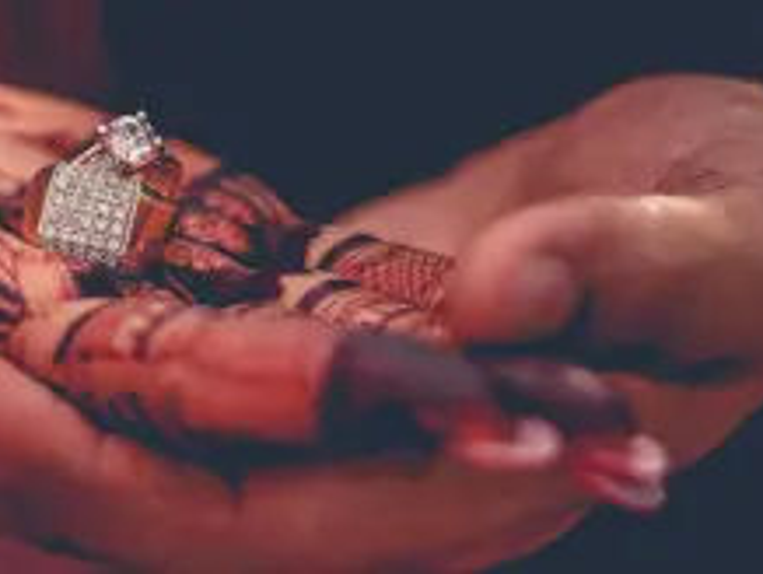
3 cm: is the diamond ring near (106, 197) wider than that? nope
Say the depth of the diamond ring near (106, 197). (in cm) 34.3 cm
